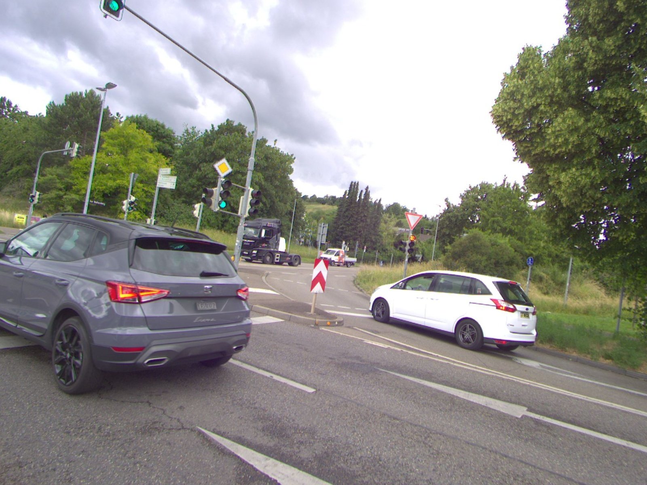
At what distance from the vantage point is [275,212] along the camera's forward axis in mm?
63431

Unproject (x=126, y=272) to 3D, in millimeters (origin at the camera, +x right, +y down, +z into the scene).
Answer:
(-1647, 241, 3436)

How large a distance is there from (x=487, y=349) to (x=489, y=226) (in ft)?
94.3

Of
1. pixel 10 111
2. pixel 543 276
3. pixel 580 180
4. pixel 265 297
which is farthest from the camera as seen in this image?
pixel 10 111

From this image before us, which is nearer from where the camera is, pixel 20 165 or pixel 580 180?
pixel 580 180

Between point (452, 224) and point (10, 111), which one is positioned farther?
point (10, 111)

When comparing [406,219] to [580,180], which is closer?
[580,180]

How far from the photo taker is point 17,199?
54.6 metres

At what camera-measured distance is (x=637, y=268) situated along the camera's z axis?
37.1 ft

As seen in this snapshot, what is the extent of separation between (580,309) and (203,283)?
26.5 metres

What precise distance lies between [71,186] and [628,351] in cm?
5548

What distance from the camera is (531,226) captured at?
107 feet

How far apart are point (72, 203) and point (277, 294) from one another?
138ft

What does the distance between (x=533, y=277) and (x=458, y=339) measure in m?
21.2

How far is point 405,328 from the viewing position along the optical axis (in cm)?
1051

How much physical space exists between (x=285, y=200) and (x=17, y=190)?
36100mm

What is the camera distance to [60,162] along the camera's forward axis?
5361cm

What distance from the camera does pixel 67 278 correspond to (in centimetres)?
373

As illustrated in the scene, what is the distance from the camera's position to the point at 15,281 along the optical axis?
14.0 feet

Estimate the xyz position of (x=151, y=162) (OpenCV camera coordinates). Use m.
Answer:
(-20.02, -9.03, 48.18)

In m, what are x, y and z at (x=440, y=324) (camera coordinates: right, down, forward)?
(2.73, 1.85, 9.12)

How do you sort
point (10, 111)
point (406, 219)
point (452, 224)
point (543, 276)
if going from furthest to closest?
1. point (10, 111)
2. point (452, 224)
3. point (543, 276)
4. point (406, 219)

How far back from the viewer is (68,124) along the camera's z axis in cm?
5113
